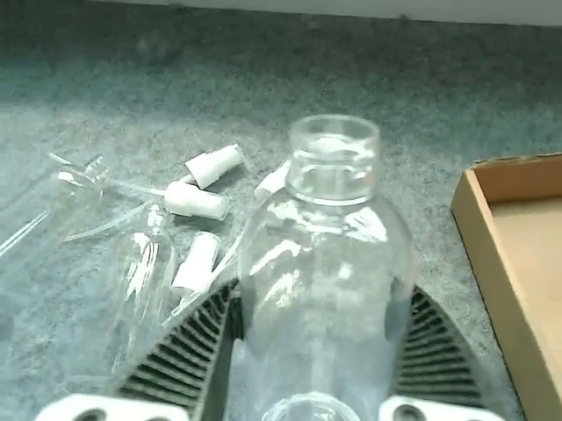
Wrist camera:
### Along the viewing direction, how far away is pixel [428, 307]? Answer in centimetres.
around 10.6 cm

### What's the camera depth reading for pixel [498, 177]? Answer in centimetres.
around 25.5 cm

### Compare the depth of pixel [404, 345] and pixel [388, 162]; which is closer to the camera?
pixel [404, 345]

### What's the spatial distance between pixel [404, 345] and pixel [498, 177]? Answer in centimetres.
around 19.8 cm

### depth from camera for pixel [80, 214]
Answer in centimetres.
around 30.2 cm

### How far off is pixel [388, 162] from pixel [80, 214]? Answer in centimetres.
around 23.9 cm

